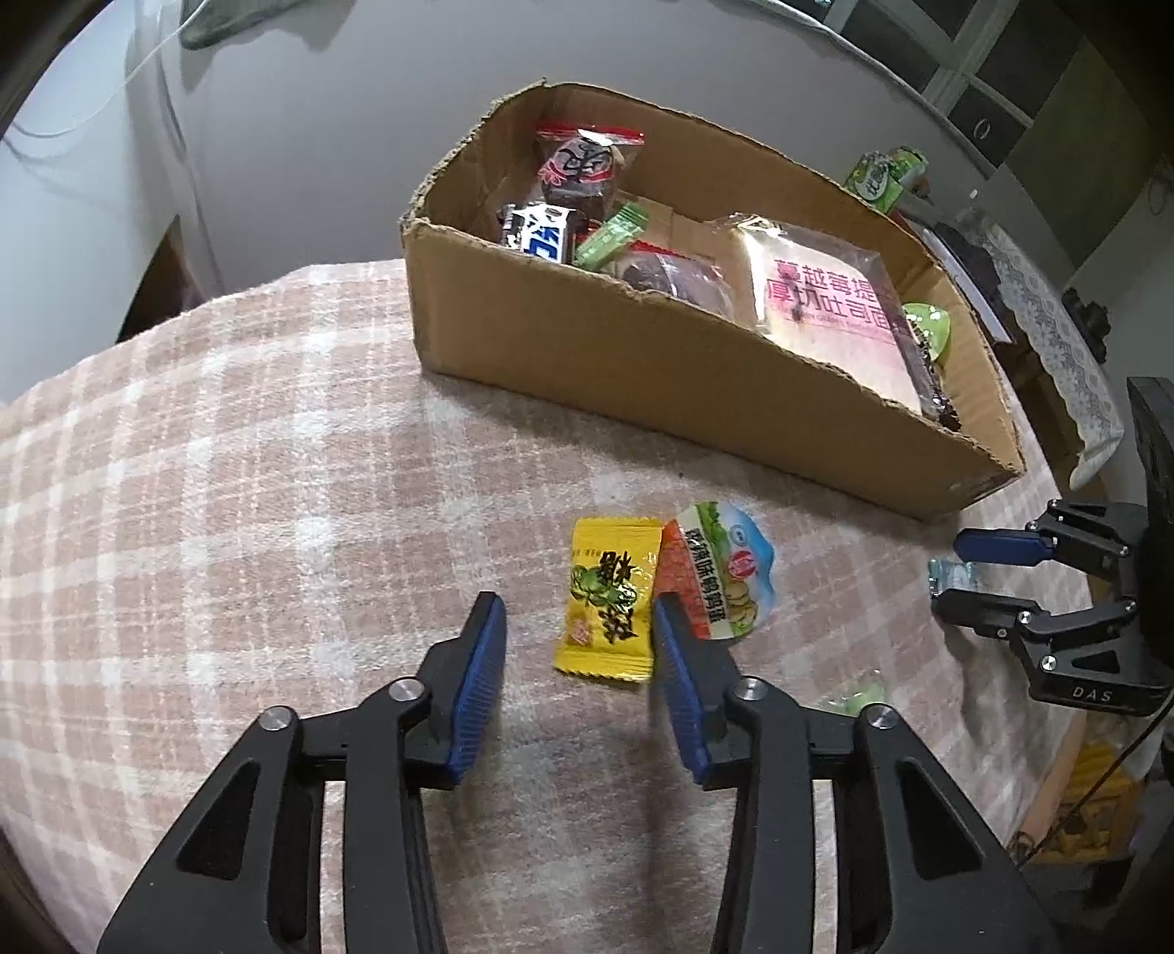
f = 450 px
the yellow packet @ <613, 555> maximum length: 5 centimeters
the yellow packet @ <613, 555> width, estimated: 2 centimeters
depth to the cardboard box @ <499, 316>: 12 centimeters
